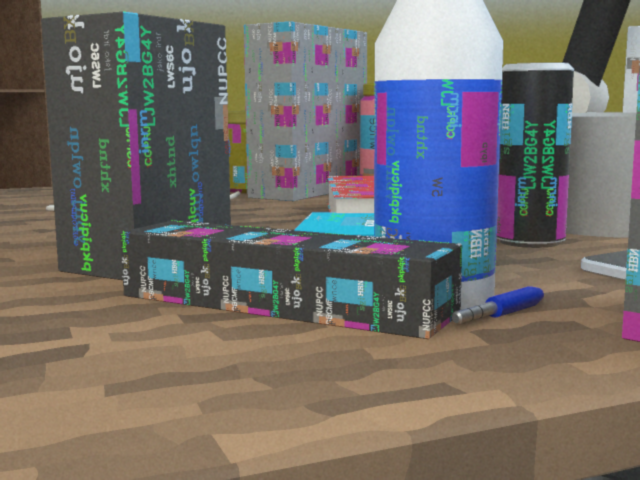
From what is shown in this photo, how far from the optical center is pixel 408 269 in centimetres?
35.6

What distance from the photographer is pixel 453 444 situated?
0.261 meters

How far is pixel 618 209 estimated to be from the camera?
0.612 meters

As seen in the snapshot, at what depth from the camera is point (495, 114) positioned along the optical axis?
0.403 meters

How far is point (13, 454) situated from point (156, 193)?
25.8cm

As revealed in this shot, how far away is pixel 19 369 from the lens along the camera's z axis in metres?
0.322

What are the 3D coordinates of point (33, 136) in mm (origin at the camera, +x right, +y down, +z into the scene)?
(-638, -230, 1727)

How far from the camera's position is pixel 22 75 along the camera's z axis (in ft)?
5.643

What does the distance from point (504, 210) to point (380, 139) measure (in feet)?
0.660

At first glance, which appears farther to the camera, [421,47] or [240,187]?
[240,187]

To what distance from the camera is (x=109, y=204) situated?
475 mm

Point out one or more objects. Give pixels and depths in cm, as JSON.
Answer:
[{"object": "plug", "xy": [501, 305], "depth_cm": 38.9}]

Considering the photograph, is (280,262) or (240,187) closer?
(280,262)

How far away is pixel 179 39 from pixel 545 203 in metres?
0.283

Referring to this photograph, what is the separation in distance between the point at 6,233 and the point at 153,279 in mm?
288

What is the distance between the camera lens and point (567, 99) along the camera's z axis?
560mm

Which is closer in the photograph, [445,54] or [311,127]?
[445,54]

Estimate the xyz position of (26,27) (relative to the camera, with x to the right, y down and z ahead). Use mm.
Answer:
(-637, -461, 1683)
